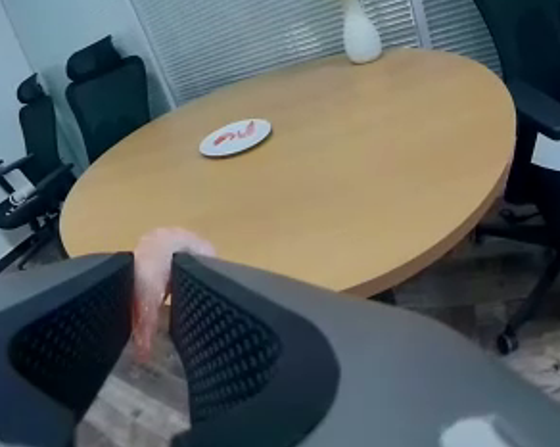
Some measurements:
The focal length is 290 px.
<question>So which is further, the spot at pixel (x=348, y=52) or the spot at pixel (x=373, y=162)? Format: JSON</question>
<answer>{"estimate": "spot at pixel (x=348, y=52)"}</answer>
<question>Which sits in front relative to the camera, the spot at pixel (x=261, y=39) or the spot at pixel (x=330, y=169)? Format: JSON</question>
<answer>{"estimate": "spot at pixel (x=330, y=169)"}</answer>
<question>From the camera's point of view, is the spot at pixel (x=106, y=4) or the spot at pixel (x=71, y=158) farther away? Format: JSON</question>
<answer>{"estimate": "spot at pixel (x=71, y=158)"}</answer>
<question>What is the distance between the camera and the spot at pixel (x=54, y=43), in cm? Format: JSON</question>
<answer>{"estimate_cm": 109.9}</answer>
